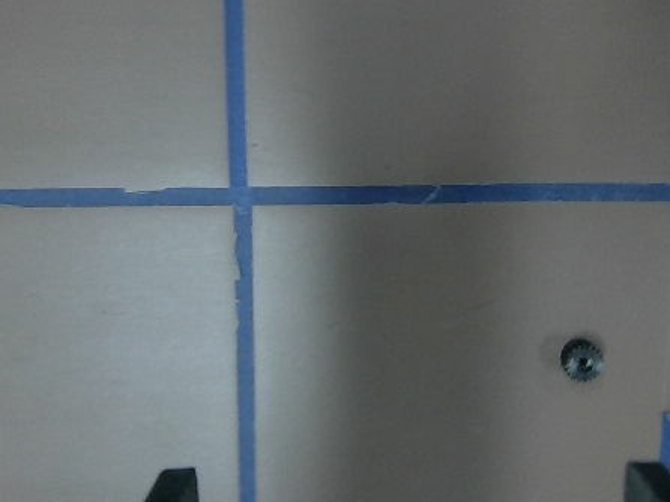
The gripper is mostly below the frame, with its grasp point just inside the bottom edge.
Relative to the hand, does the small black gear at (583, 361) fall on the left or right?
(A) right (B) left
A
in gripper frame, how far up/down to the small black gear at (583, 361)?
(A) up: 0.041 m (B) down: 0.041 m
B
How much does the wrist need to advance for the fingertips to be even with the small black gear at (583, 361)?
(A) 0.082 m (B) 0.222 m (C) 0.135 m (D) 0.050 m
B
